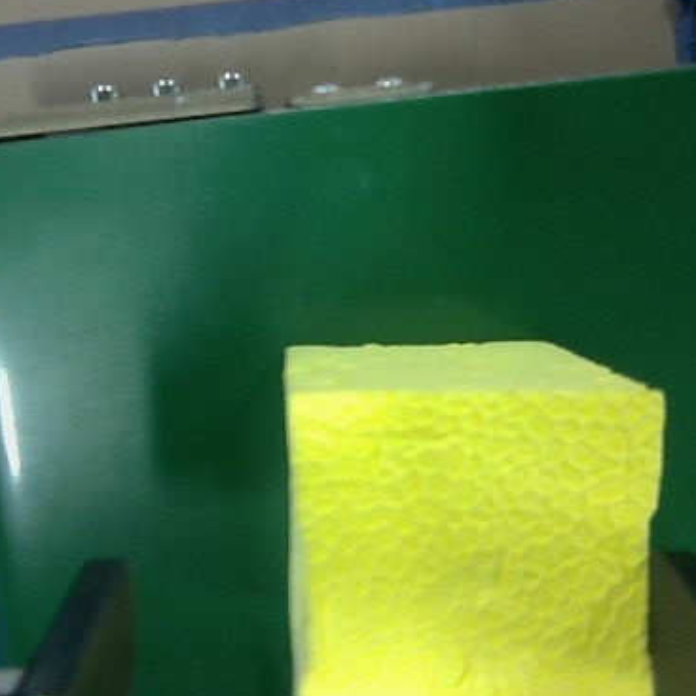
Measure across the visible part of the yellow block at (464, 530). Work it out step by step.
Physical span: about 5.9 cm
Opposite edges: (289, 530), (651, 530)
Span in the image = 651 - 289 = 362 px
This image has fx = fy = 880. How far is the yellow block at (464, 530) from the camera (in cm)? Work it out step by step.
Depth = focal length * physical span / span in the image = 880 * 5.9 / 362 = 14.3 cm
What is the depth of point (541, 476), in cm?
14.2
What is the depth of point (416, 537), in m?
0.143
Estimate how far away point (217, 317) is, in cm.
19.4
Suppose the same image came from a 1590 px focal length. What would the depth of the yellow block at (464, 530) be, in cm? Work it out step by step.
Depth = focal length * physical span / span in the image = 1590 * 5.9 / 362 = 25.9 cm
